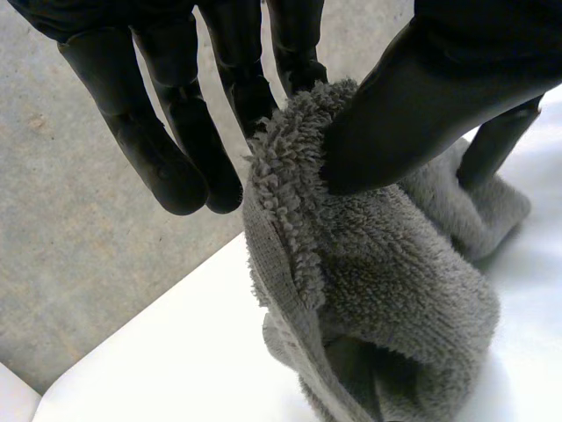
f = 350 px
Give an estimate of the distance between point 77,83 and point 28,206. Answer in cm. Tell me briefly.
The straight-line distance between point 77,83 and point 28,206 is 24.6 cm.
Can you tell how far point 111,382 is from the camera in cm? Tell me briefly.
From the lens, point 111,382 is about 55.4 cm away.
Point 93,224: more than 40 cm from the lens or not? (yes/no)
yes
